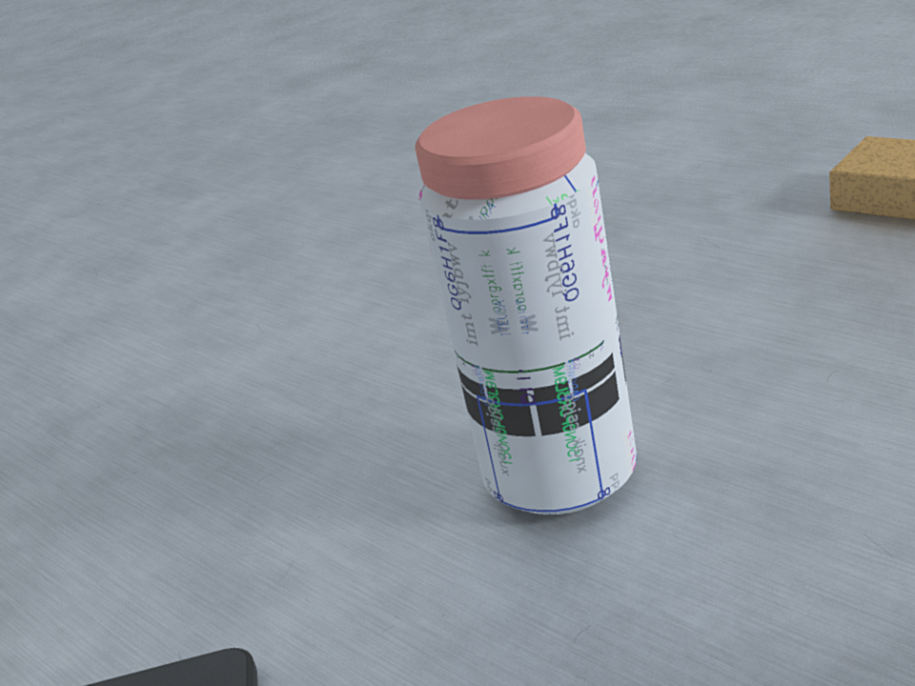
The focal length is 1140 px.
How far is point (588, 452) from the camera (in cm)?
41.5
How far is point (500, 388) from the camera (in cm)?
40.3
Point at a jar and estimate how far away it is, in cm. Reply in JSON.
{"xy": [529, 300], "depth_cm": 38.1}
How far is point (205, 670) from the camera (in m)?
0.387
